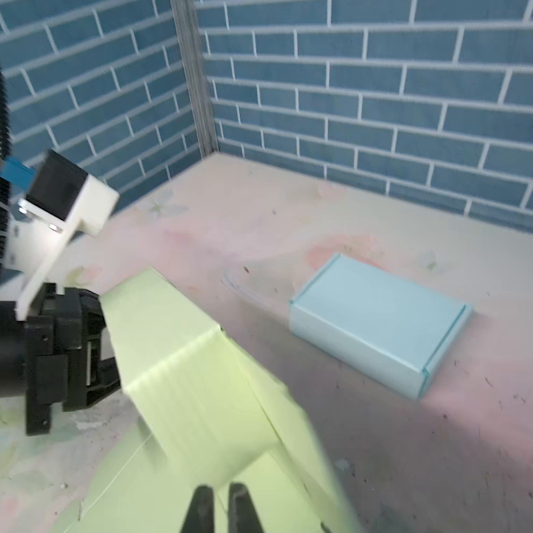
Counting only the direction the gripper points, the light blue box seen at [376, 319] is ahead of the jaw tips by 0.262 m.
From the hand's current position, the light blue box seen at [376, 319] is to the right.
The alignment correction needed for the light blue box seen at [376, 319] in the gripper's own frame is 0.170 m to the right and 0.102 m down.
